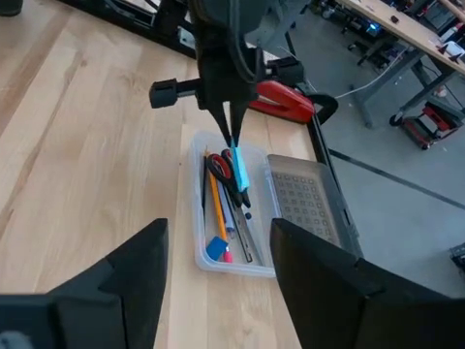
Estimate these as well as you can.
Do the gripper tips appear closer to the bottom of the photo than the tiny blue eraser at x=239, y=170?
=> Yes.
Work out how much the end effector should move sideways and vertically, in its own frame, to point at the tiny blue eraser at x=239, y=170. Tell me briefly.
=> Go 0.065 m right and 0.099 m down.
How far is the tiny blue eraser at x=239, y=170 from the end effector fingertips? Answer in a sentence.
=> From the end effector fingertips to the tiny blue eraser at x=239, y=170 it is 0.363 m.
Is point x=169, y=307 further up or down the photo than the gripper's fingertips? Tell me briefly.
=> Point x=169, y=307 is further down in the photo.
